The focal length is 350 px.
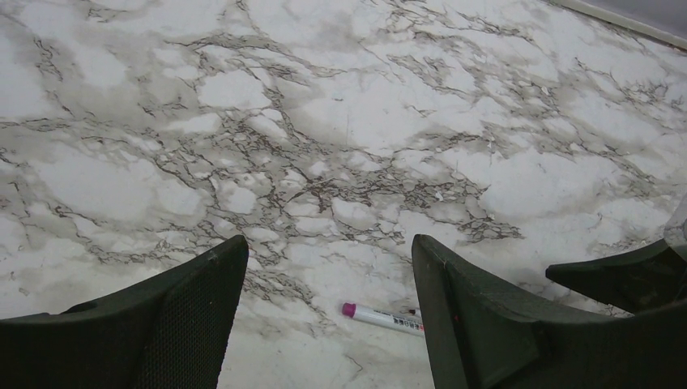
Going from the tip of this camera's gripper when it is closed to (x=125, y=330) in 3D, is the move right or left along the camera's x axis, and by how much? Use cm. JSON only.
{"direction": "left", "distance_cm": 3.5}

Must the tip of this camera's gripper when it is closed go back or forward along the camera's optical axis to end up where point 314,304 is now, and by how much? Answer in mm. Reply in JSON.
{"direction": "forward", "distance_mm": 112}

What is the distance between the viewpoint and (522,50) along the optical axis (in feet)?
1.35

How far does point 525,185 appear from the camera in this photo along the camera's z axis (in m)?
0.35

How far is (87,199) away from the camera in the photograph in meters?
0.24

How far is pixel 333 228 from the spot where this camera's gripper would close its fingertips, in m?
0.13

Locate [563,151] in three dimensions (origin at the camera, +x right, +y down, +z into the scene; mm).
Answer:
(234, -52, 376)

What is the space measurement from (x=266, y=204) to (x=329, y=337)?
0.11 m

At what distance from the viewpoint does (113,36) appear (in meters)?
0.29

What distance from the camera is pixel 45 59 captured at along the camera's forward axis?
266 millimetres

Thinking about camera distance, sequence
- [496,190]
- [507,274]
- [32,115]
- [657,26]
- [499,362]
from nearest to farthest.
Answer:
[499,362], [32,115], [507,274], [496,190], [657,26]

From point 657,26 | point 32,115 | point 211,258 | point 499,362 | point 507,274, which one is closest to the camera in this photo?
point 499,362

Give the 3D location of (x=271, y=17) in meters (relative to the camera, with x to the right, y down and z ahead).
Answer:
(-0.071, -0.173, 0.333)

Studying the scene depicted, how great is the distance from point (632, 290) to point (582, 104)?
249 mm

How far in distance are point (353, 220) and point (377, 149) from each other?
7.2 cm

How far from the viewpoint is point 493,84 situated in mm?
381

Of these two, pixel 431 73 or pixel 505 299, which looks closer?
pixel 505 299

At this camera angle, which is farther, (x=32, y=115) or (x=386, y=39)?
(x=386, y=39)

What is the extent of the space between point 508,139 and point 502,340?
0.34 m

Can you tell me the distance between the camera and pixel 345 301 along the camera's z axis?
0.876ft

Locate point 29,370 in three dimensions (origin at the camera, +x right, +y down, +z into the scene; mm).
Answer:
(-45, 25, 50)

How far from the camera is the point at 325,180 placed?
0.965ft

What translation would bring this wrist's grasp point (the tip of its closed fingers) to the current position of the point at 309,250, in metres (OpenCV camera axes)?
(-0.022, 0.022, 0.123)

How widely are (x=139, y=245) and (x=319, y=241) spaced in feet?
0.42

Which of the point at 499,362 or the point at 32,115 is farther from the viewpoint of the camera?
the point at 32,115

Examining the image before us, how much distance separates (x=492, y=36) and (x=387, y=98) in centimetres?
17.3

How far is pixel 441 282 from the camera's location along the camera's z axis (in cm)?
10.5
